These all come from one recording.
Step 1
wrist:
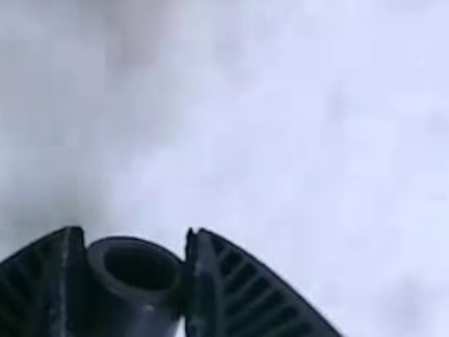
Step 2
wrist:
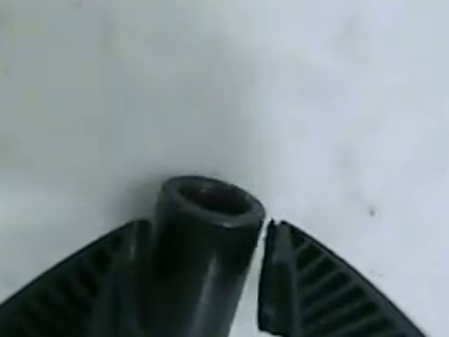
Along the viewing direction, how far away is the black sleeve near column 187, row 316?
12.2 centimeters
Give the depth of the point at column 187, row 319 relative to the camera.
12.2 centimeters
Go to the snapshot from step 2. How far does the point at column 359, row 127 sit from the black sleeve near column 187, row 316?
4.6 centimeters
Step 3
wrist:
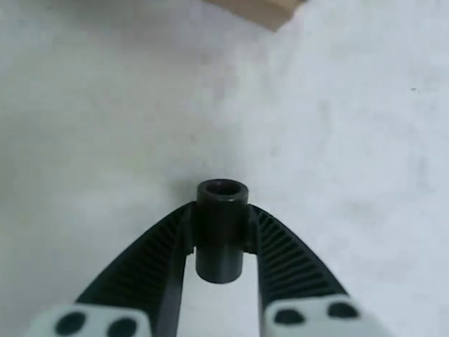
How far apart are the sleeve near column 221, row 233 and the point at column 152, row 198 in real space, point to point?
3.7 centimeters
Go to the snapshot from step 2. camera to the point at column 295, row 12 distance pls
12.8 centimeters
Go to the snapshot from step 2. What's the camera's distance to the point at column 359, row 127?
13.6 centimeters
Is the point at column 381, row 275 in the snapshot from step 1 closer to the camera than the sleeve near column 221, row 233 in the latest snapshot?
nope
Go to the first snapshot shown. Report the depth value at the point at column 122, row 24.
13.1 centimeters
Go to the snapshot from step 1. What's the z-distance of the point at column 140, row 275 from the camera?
13.3 centimeters
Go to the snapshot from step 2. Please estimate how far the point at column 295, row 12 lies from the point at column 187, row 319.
5.5 centimeters
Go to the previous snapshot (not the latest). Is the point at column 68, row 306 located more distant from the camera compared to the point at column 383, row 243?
nope
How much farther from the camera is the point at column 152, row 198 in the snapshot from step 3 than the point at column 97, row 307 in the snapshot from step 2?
3.1 centimeters
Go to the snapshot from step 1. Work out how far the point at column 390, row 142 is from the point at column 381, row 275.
2.9 centimeters
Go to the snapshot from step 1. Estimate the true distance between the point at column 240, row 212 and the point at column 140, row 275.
2.6 centimeters
